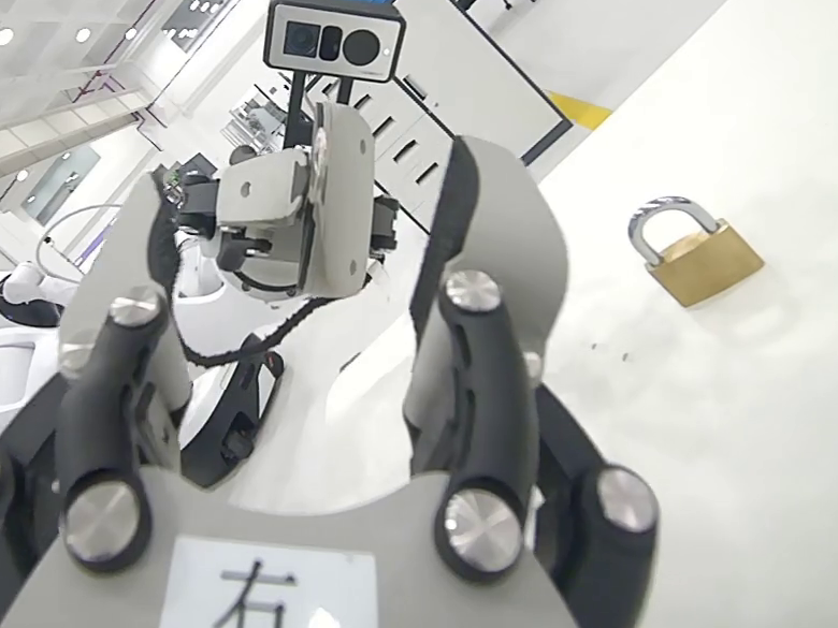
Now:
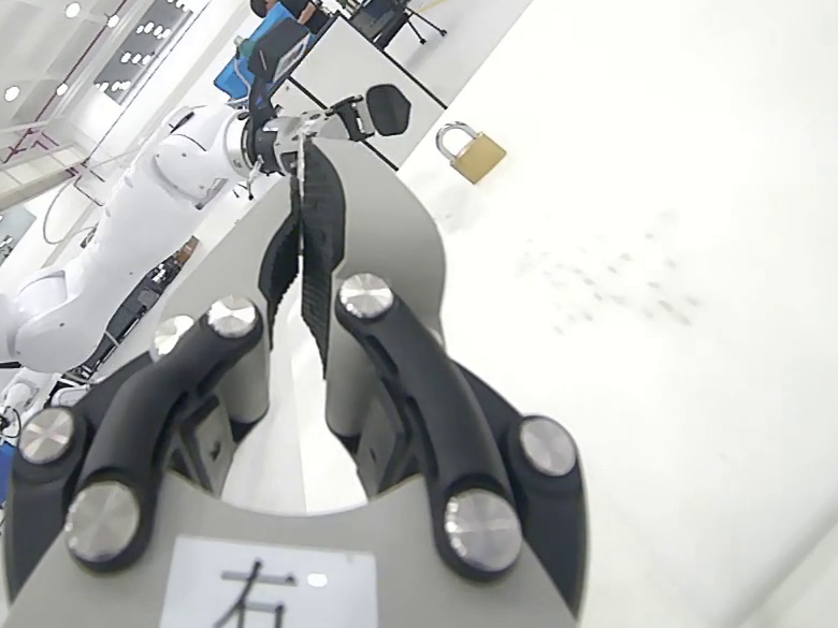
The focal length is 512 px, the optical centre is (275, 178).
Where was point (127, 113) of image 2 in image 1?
[192, 61]
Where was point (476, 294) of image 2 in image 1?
[732, 623]
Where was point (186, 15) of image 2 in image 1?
out of view
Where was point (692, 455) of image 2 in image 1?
out of view
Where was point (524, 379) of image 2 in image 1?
out of view
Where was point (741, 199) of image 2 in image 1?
out of view
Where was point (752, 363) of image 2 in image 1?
out of view
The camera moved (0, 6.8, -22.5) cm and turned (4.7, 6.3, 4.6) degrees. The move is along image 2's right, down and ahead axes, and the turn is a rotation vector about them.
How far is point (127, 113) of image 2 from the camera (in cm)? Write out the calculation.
Match in image 1: (192, 61)
Lens distortion: small
Corrected for the turn = (192, 61) rotated by (-4.7, -6.3, -4.6) degrees = (127, 111)
Disparity in y = 111 - 113 = -2 px, too small to triangulate
Depth by eye ~ 654.8 cm
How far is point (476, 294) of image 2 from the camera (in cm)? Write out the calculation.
Match in image 1: (732, 623)
Lens distortion: too large to triangulate
Depth by eye ~ 38.7 cm
